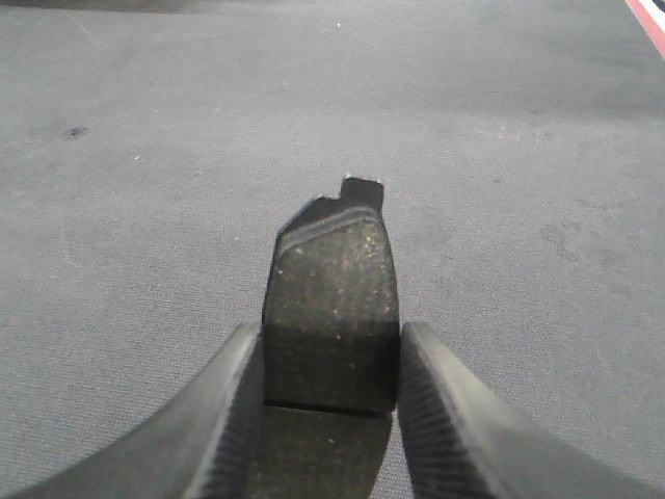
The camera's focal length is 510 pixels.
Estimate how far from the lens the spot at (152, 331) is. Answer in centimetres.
39 cm
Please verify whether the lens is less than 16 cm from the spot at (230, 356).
yes
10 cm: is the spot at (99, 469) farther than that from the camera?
no
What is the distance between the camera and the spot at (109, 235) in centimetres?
47 cm
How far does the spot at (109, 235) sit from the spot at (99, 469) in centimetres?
44 cm
